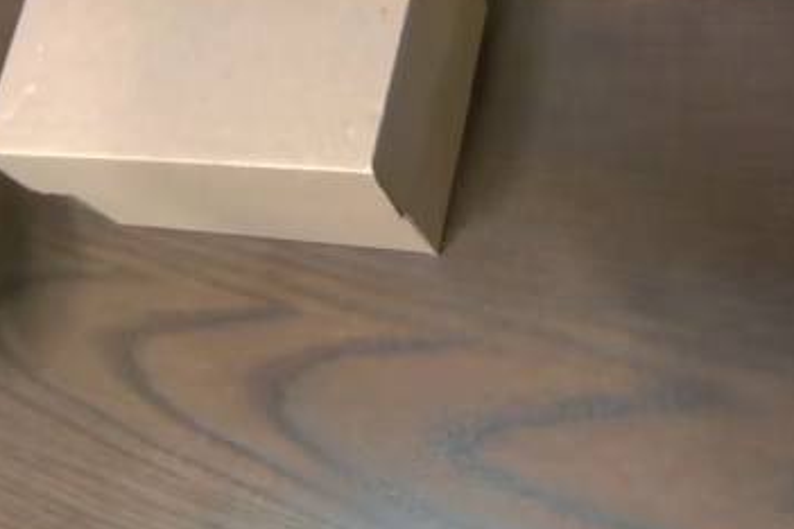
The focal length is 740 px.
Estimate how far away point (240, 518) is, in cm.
35.6
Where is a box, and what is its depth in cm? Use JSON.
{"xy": [231, 100], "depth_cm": 28.4}
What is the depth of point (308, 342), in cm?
36.4
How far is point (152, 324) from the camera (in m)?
0.401
